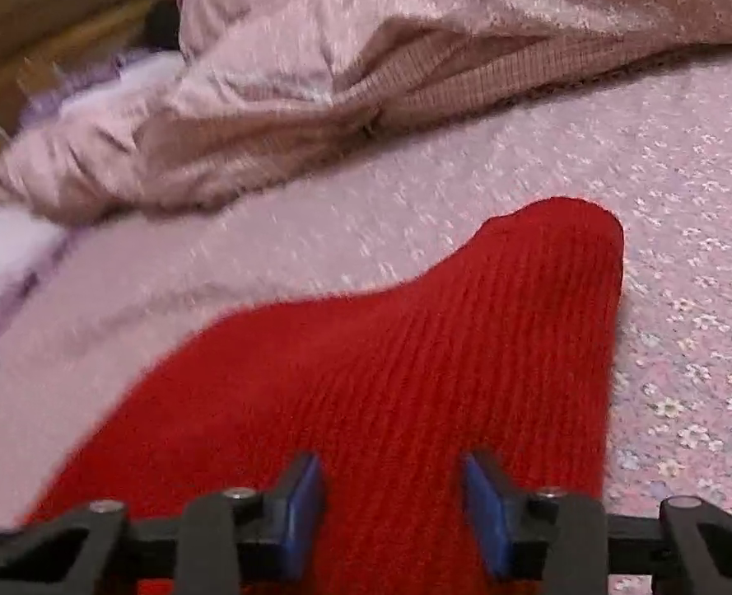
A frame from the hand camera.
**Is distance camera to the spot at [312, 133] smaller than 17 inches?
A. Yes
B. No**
B

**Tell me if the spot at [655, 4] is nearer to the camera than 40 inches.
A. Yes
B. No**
A

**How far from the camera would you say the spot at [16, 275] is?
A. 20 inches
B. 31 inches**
B

